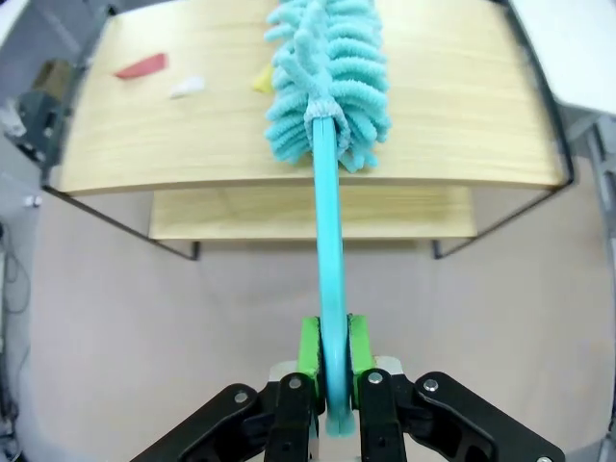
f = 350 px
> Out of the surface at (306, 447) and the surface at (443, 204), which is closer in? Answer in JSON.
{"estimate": "surface at (306, 447)"}
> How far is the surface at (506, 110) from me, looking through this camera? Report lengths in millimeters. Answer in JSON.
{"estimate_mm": 229}
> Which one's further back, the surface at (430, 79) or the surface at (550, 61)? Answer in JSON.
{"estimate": "surface at (550, 61)"}
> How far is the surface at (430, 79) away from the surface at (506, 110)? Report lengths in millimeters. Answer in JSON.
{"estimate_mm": 64}
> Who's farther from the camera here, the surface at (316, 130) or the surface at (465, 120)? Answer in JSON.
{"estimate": "surface at (465, 120)"}
